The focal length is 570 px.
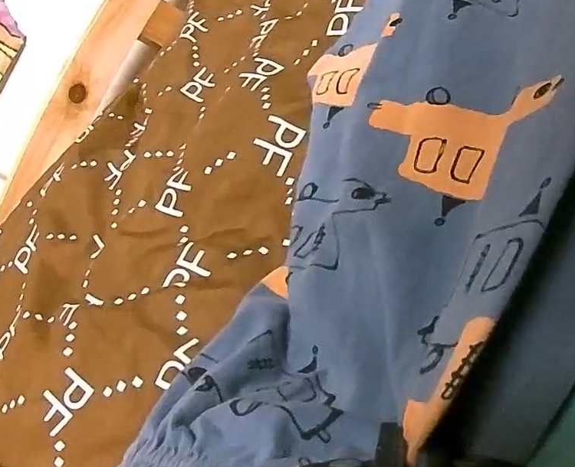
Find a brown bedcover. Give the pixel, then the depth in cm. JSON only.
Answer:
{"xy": [133, 230], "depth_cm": 36.7}

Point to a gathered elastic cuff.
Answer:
(156, 464)

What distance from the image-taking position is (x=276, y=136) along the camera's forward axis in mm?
347

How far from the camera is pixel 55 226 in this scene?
401 mm

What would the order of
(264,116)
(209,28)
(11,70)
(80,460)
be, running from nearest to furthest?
1. (80,460)
2. (264,116)
3. (209,28)
4. (11,70)

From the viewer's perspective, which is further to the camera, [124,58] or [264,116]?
[124,58]

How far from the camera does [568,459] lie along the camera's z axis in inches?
5.37

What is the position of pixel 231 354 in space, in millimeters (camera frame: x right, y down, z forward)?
(-23, 47, 221)

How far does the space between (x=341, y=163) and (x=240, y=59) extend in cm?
24.8

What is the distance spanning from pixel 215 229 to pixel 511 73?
193 mm

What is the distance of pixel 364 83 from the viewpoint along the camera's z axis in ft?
0.866

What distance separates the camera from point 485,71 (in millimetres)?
232

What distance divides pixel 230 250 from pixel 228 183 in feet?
0.160

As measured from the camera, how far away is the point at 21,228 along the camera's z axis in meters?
0.432

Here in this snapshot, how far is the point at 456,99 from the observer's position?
23.3 centimetres

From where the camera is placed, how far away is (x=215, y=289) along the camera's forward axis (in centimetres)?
29.9

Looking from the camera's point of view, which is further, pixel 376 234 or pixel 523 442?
pixel 376 234

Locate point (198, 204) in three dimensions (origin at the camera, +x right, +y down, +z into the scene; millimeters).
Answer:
(-56, -18, 354)

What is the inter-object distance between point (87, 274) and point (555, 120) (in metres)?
0.295
